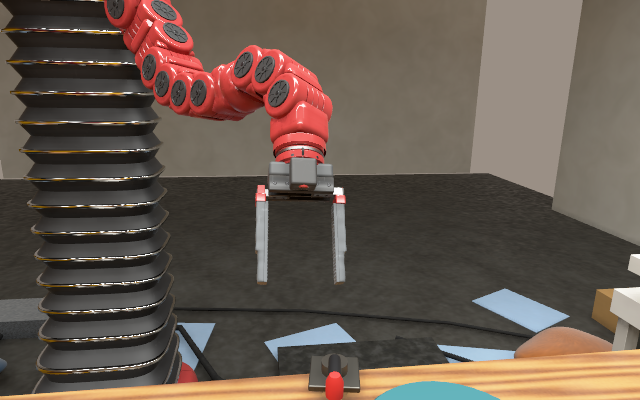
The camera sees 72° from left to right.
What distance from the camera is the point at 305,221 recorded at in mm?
3851

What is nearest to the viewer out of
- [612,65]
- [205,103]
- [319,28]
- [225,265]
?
[205,103]

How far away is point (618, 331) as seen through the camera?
55.34 inches

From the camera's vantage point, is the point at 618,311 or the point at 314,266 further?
the point at 314,266

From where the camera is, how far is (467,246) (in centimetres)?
329.1

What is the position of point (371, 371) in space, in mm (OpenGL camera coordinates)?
(68, -226, -578)

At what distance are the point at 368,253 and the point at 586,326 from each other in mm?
1380

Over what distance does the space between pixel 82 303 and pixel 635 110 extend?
152.62 inches

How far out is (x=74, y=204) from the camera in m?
1.120

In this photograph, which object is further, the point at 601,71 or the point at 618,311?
the point at 601,71

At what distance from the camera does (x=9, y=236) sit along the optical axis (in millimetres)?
3367

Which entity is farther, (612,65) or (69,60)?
(612,65)

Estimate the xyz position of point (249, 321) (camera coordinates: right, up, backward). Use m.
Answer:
(-0.353, -0.608, -2.194)

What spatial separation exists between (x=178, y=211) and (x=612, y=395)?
155.27 inches

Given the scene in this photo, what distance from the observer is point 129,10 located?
83.8cm

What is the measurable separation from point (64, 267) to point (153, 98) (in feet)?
1.666

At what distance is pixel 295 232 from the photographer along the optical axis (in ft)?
11.661

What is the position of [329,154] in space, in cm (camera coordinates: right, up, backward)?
(12.8, 61.2, -590.0)

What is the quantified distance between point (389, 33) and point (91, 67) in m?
5.120

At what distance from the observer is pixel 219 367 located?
183.1 cm

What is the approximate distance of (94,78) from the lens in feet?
3.514

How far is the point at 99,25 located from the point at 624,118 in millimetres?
3808

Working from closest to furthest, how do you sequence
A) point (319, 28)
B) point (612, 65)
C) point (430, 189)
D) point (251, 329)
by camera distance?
point (251, 329), point (612, 65), point (430, 189), point (319, 28)
